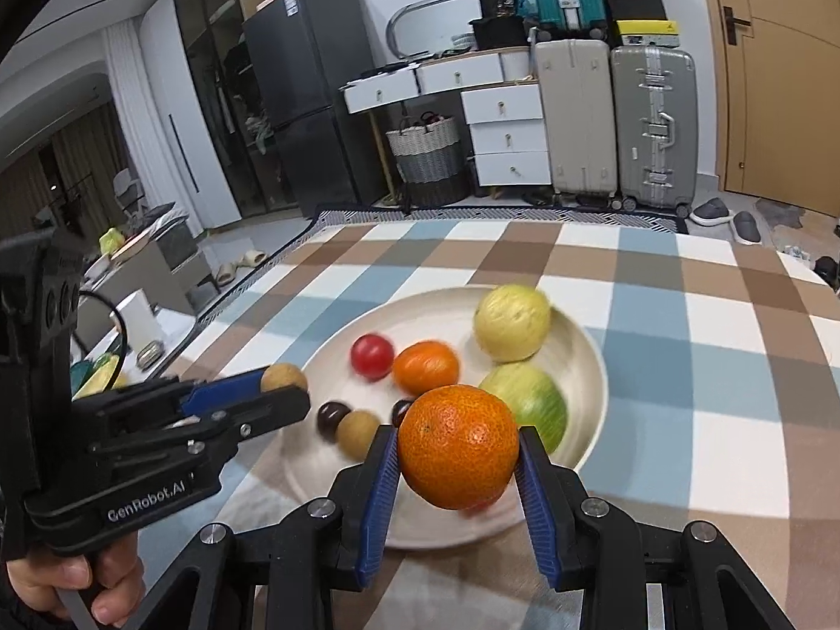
Q1. For my lab report, what is the width of the orange seen at <457, 432>?
A1. Roughly 3.8 cm.

Q2. Estimate how far from the lens the yellow-green fruit seen at <511, 323> is.
A2. 22.9 cm from the camera.

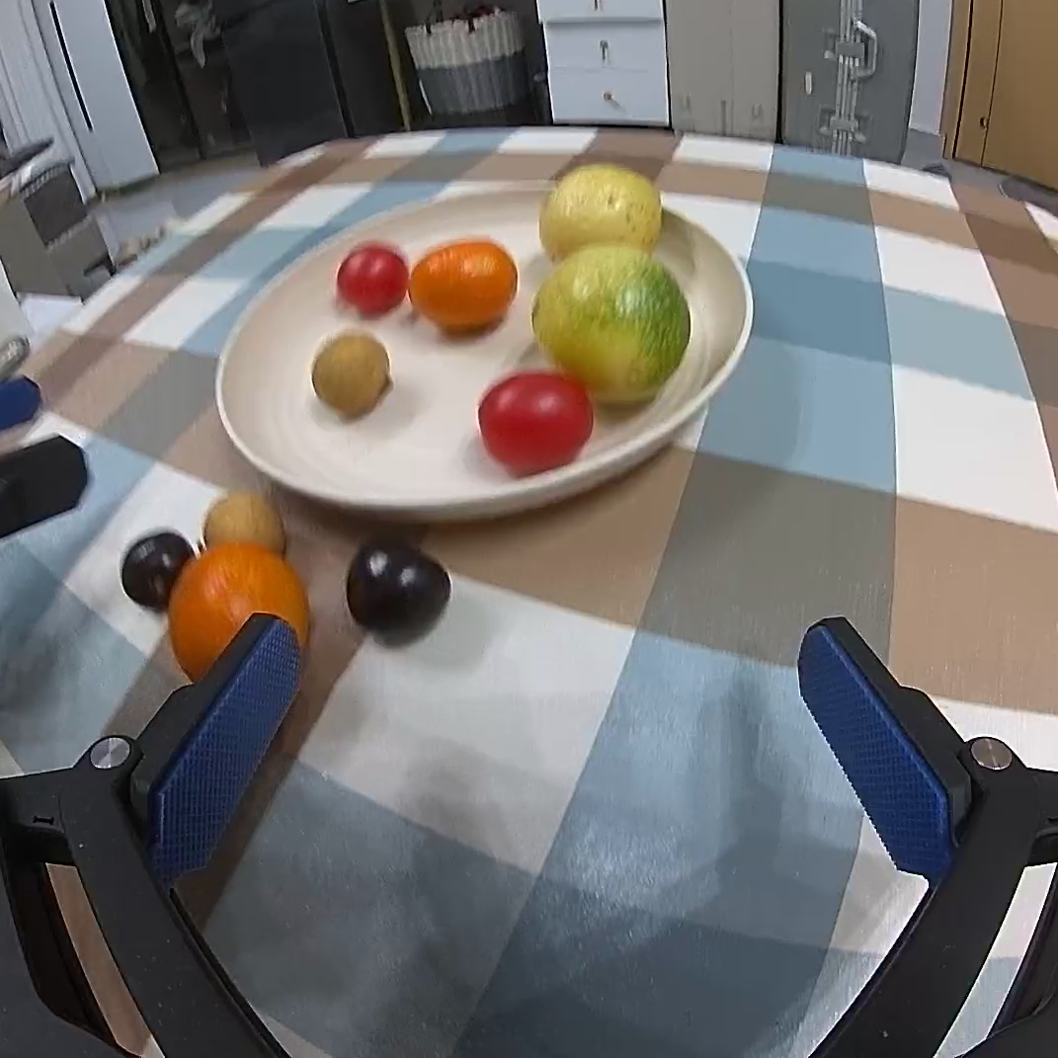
Q3. For my lab report, what is the width of the yellow-green fruit seen at <611, 319>?
A3. Roughly 4.8 cm.

Q4. Estimate how far from the lens the yellow fruit seen at <238, 516> is.
A4. 16.2 cm from the camera.

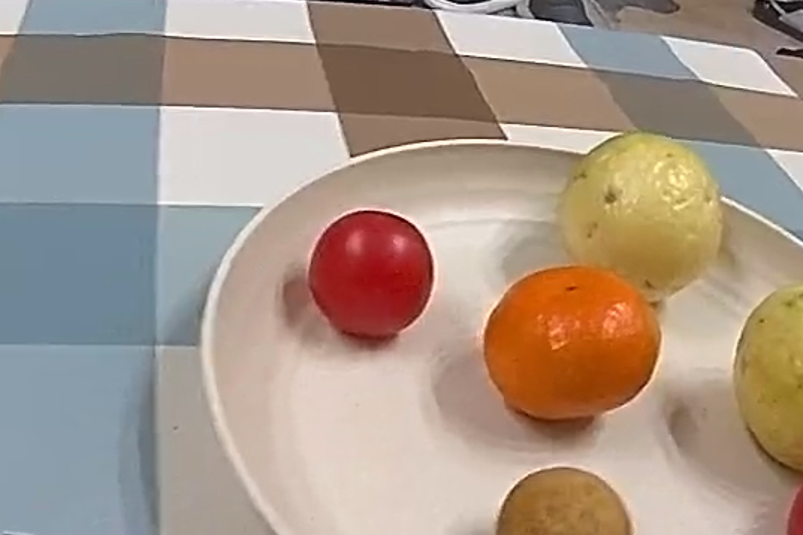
Q5. For my lab report, what is the width of the red tomato seen at <371, 269>?
A5. Roughly 3.4 cm.

Q6. Estimate how far from the lens the cream plate is.
A6. 23.0 cm from the camera.

